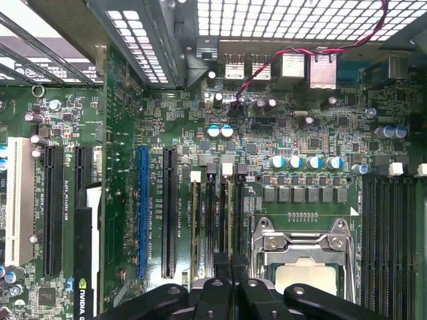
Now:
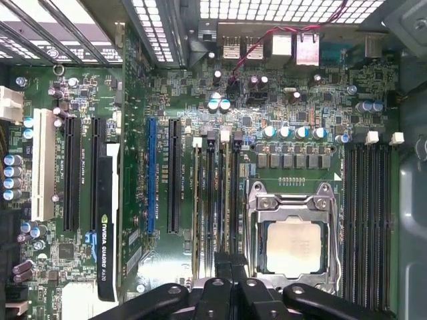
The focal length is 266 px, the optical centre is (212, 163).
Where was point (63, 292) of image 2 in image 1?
out of view
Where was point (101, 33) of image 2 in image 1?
[81, 55]
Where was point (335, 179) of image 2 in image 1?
[352, 213]
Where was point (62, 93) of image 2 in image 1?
[42, 117]
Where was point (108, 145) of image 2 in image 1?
[88, 191]
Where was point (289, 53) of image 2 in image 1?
[301, 75]
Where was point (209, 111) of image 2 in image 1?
[209, 138]
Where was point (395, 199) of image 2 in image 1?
[420, 237]
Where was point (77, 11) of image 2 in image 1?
[47, 32]
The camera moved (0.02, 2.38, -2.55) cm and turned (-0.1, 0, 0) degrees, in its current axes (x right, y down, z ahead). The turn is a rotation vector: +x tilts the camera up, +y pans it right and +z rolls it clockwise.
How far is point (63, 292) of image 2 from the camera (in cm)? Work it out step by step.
In image 1: out of view, so can't triangulate
Depth by eye: about 20.1 cm
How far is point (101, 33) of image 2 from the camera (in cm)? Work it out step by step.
In image 1: (81, 55)
Lens distortion: small
Without the rotation = (81, 55) rotated by (0.1, 0, 0) degrees = (81, 54)
Shift in y = 54 - 33 = 21 px
Pixels from centre = 54 - 163 = -109 px
Depth = (focal length * move down - pixels from centre * move ahead) / shift = (266 * 2.38 - (-109) * (-2.55)) / 21 = (633.08 - 277.95) / 21 = 355.13 / 21 = 16.9 cm
